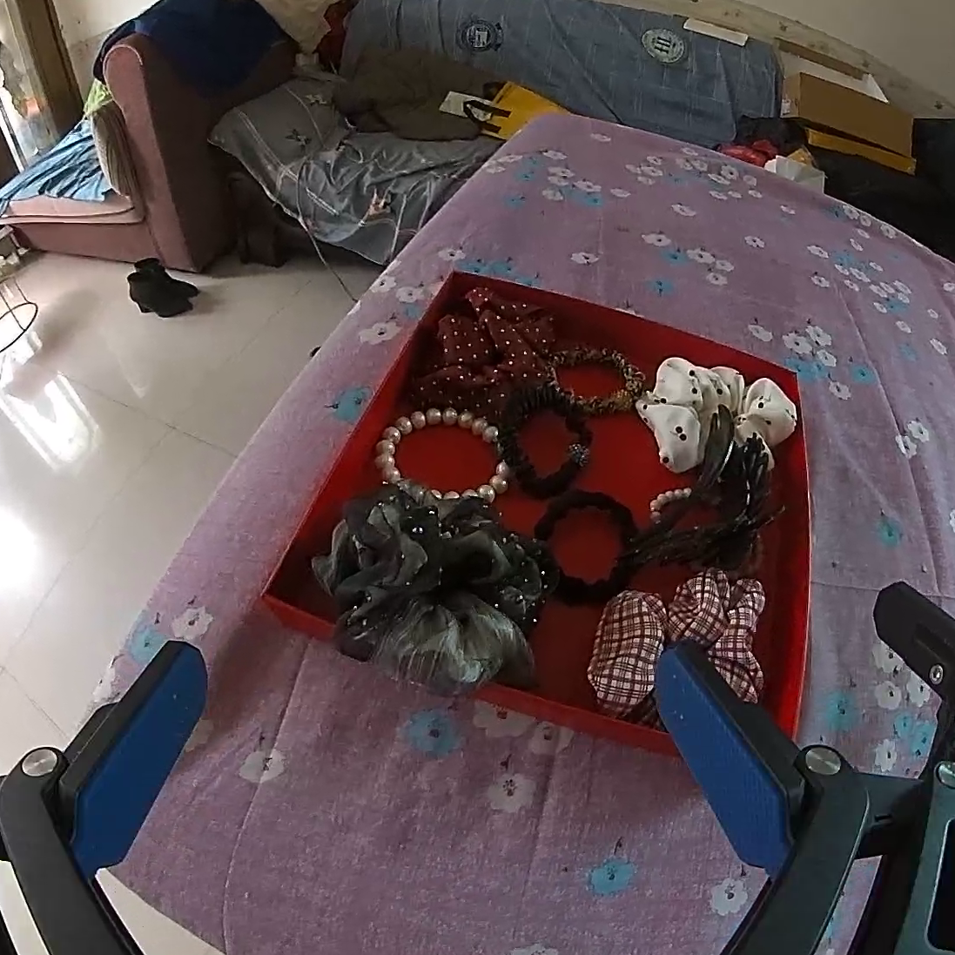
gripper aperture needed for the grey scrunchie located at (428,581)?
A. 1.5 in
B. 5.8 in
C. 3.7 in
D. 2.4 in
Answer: C
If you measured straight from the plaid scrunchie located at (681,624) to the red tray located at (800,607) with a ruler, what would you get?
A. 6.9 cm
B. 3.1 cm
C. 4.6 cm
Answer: A
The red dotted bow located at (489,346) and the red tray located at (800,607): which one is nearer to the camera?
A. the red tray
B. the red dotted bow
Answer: A
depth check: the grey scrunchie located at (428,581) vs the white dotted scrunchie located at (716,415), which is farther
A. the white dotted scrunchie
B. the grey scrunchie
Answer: A
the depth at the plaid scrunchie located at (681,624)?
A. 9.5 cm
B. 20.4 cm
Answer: B
